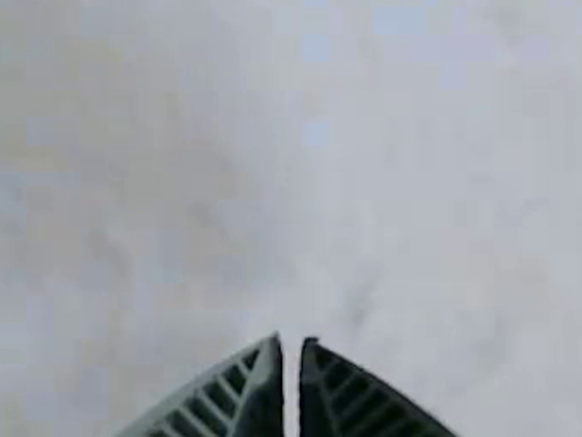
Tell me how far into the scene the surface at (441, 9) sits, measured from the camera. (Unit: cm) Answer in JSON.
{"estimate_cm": 14}
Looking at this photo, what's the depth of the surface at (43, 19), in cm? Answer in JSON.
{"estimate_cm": 14}
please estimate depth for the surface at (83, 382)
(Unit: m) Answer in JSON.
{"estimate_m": 0.15}
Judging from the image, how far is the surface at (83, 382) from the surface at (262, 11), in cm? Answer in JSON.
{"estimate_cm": 8}
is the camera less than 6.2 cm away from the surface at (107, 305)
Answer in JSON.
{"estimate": false}
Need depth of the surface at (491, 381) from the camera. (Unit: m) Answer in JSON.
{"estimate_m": 0.14}
